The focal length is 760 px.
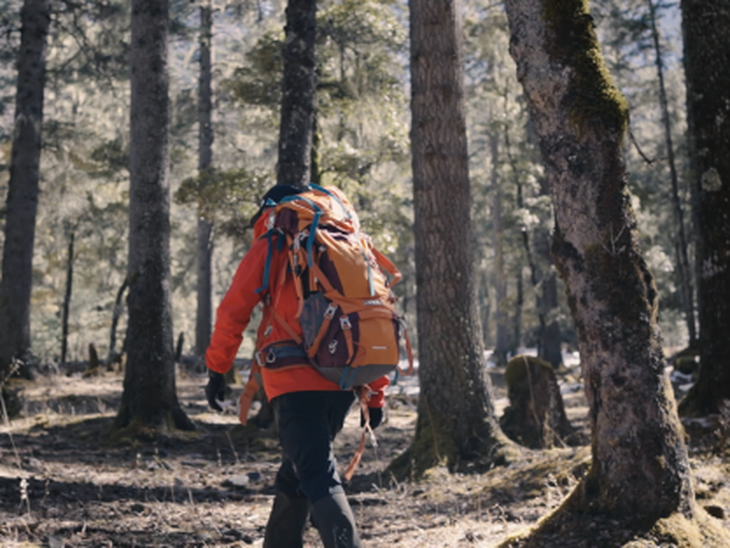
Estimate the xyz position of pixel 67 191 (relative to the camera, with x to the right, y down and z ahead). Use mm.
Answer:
(-9031, -2502, 22265)

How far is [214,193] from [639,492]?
38.5 feet

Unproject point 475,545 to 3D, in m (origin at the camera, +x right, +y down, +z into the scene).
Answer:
(0.70, 1.75, 5.05)

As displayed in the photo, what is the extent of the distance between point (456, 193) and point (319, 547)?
3.89 meters

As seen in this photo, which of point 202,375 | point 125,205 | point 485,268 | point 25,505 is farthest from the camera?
point 485,268

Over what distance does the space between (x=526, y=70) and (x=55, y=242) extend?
23.0 metres

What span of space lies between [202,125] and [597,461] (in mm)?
20014

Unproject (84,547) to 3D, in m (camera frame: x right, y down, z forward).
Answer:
(-1.80, 1.76, 4.75)

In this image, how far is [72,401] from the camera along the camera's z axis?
12628 mm

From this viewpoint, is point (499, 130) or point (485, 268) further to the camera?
point (485, 268)

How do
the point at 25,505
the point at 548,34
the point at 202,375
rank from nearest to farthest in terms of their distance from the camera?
the point at 548,34, the point at 25,505, the point at 202,375

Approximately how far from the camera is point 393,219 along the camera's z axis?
68.0ft

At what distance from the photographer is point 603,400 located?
14.5 ft

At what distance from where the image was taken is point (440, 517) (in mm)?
5939

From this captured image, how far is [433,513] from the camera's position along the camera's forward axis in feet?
19.9

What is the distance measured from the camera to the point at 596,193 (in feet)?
14.3

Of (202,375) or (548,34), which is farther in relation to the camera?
(202,375)

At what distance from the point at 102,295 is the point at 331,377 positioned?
96.8ft

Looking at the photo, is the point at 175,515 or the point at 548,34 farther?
the point at 175,515

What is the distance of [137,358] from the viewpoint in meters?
9.47

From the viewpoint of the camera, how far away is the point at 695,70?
7819 millimetres

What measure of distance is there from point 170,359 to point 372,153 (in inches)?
298

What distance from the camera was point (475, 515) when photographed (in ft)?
19.3
